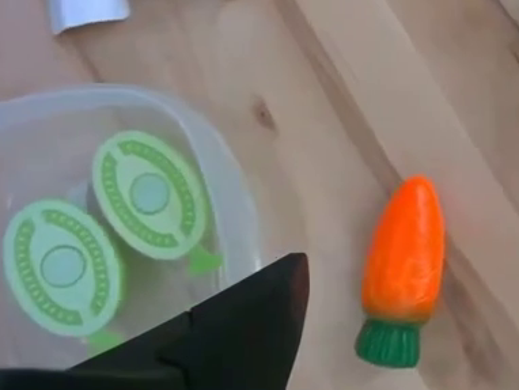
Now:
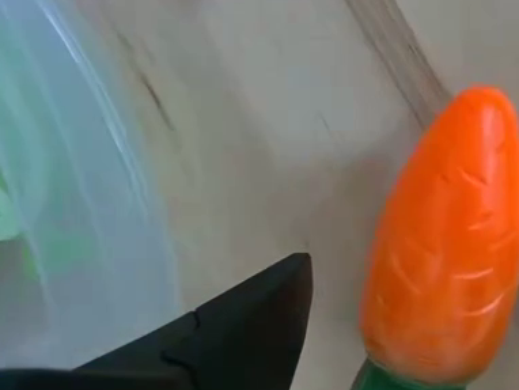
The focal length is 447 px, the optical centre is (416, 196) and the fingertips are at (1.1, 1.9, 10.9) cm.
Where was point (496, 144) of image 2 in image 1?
[424, 202]
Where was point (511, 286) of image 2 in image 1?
[436, 270]
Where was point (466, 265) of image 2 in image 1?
[411, 257]
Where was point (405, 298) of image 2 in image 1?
[383, 275]
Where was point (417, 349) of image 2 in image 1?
[389, 299]
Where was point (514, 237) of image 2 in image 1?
[436, 244]
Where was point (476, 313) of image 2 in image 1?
[417, 281]
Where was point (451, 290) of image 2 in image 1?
[404, 269]
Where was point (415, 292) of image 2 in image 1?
[387, 273]
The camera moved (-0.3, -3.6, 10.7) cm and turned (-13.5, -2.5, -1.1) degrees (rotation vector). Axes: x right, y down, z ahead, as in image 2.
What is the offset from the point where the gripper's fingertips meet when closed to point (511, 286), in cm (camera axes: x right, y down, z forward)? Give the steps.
Same point in image 1: (436, 270)
Lens distortion: small
With the camera's turn undone = (436, 270) rotated by (13.5, 2.5, 1.1) degrees = (455, 165)
Parallax in y = 165 − 286 = -121 px
Pixels from centre = 165 − 196 = -31 px
Depth = (focal length × move down − pixels from centre × move ahead) ÷ parallax = (447 × (-3.6) − (-31) × 10.7) ÷ (-121) = (-1609.2 − (-331.7)) ÷ (-121) = -1277.5 ÷ (-121) = 10.6 cm
Right of the camera = (x − centre x) × depth ÷ focal length = (511 − 416) × 10.6 ÷ 447 = 2.3 cm
Down from the camera = (y − centre y) × depth ÷ focal length = (286 − 196) × 10.6 ÷ 447 = 2.1 cm
From the fingertips = (right, down, depth) − fingertips = (2.3, 2.1, 10.6) − (1.1, 1.9, 10.9) = (1.2, 0.2, -0.3) cm
Between the fingers? yes
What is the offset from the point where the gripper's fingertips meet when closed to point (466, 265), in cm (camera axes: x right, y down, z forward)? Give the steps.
Same point in image 1: (411, 257)
Lens distortion: small
With the camera's turn undone = (411, 257) rotated by (13.5, 2.5, 1.1) degrees = (430, 151)
Parallax in y = 151 − 265 = -114 px
Pixels from centre = 151 − 196 = -45 px
Depth = (focal length × move down − pixels from centre × move ahead) ÷ parallax = (447 × (-3.6) − (-45) × 10.7) ÷ (-114) = (-1609.2 − (-481.5)) ÷ (-114) = -1127.7 ÷ (-114) = 9.9 cm
Right of the camera = (x − centre x) × depth ÷ focal length = (466 − 416) × 9.9 ÷ 447 = 1.1 cm
Down from the camera = (y − centre y) × depth ÷ focal length = (265 − 196) × 9.9 ÷ 447 = 1.5 cm
From the fingertips = (right, down, depth) − fingertips = (1.1, 1.5, 9.9) − (1.1, 1.9, 10.9) = (0.0, -0.4, -1.0) cm
Between the fingers? yes
